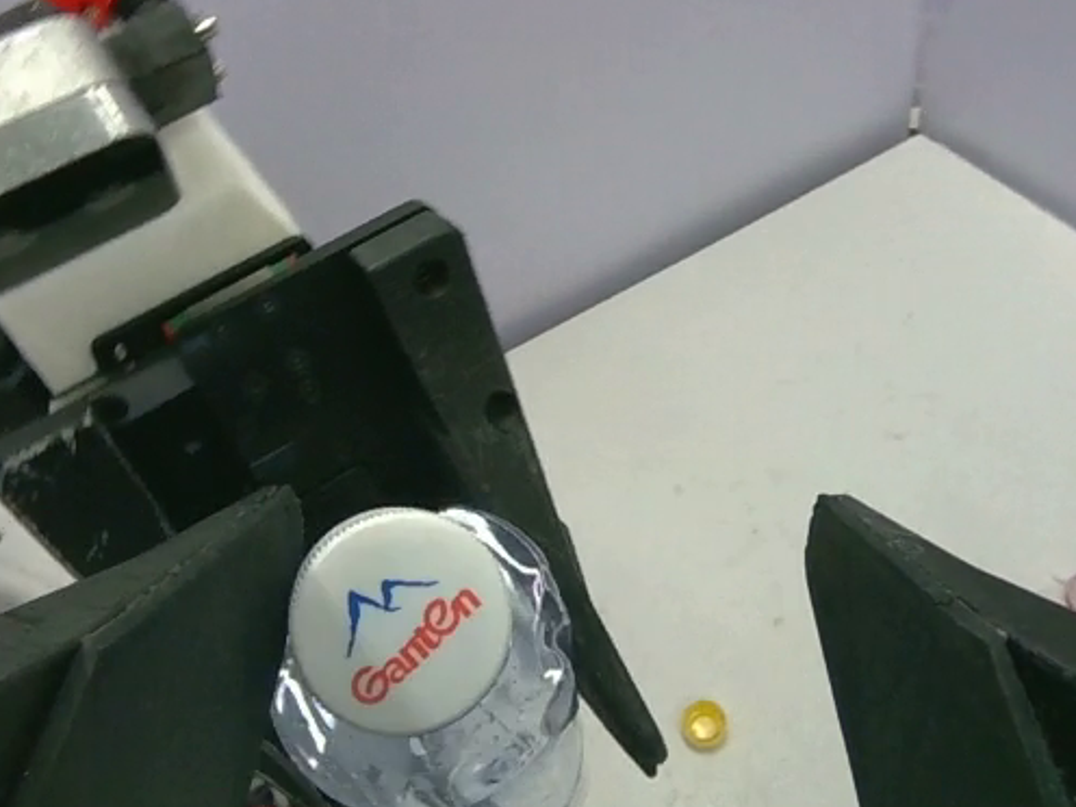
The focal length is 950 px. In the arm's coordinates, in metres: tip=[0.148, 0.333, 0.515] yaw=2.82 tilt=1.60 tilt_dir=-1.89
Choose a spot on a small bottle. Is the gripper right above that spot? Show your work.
Small bottle: at (426, 680)
Going straight down, the gripper lands at: (609, 664)
Offset right in the picture ≈ -0.019 m
Offset up in the picture ≈ -0.028 m
Picture right, in the arm's axes = (cos(yaw), sin(yaw)) = (cos(2.82), sin(2.82)) = (-0.949, 0.316)
Picture up, in the arm's axes = (-sin(yaw), cos(yaw)) = (-0.316, -0.949)
Move = offset right * picture right + offset up * picture up = -0.019 * (-0.949, 0.316) + (-0.028) * (-0.316, -0.949) = (0.027, 0.021) m
Goal = tip + move = (0.148, 0.333) + (0.027, 0.021) = (0.175, 0.354) m
Distance to move = sqrt(0.027^2 + 0.021^2) = 0.034 m
Lined up (within 0.02 m)? 0.034 >= 0.02, so no
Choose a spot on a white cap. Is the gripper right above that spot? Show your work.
White cap: at (402, 610)
Going straight down, the gripper lands at: (609, 664)
Offset right in the picture ≈ -0.021 m
Offset up in the picture ≈ -0.019 m, after correcting for the viewing angle (in raw pixels, the point is above the landing spot)
Picture right, in the arm's axes = (cos(yaw), sin(yaw)) = (cos(2.82), sin(2.82)) = (-0.949, 0.316)
Picture up, in the arm's axes = (-sin(yaw), cos(yaw)) = (-0.316, -0.949)
Move = offset right * picture right + offset up * picture up = -0.021 * (-0.949, 0.316) + (-0.019) * (-0.316, -0.949) = (0.026, 0.011) m
Goal = tip + move = (0.148, 0.333) + (0.026, 0.011) = (0.174, 0.344) m
Distance to move = sqrt(0.026^2 + 0.011^2) = 0.028 m
Lined up (within 0.02 m)? 0.028 >= 0.02, so no
